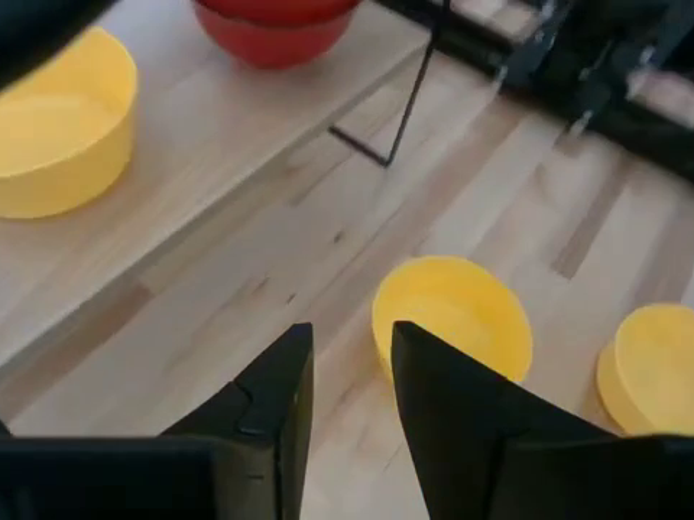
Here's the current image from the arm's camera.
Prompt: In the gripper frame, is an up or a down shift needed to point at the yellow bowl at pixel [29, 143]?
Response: Move the gripper up.

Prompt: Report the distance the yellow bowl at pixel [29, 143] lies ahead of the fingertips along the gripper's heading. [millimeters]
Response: Around 173 mm forward.

